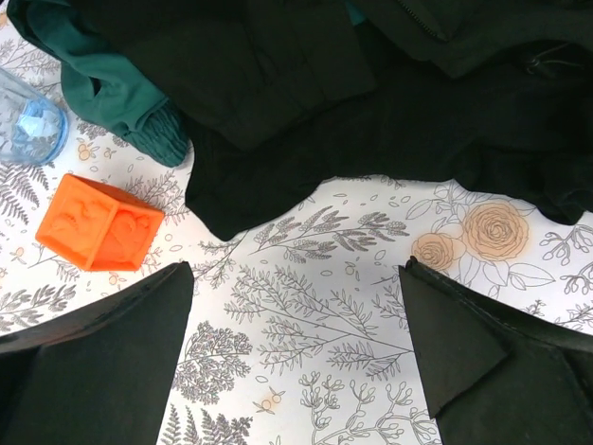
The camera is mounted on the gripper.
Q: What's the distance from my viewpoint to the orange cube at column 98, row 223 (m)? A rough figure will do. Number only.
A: 0.25
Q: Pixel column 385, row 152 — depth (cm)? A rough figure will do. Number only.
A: 22
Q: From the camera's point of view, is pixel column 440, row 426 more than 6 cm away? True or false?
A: True.
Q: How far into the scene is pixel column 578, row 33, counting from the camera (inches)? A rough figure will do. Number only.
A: 7
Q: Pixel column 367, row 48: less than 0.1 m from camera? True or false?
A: False.
